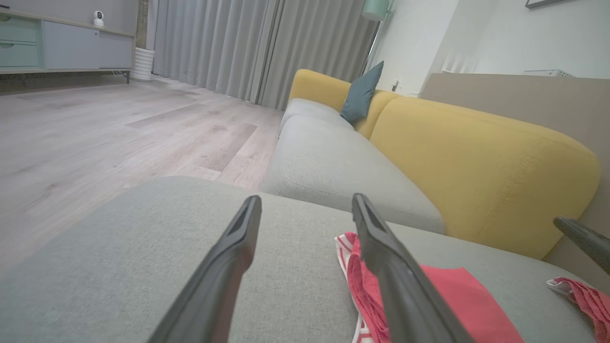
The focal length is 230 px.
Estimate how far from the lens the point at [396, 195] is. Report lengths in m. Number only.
0.72
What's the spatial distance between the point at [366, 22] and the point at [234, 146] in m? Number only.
2.91
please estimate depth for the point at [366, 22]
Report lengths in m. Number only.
3.25
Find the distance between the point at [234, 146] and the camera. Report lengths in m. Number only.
1.67
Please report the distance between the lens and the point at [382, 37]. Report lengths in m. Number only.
3.01
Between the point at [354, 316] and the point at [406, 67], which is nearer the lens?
point at [354, 316]
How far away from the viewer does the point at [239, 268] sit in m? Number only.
0.08
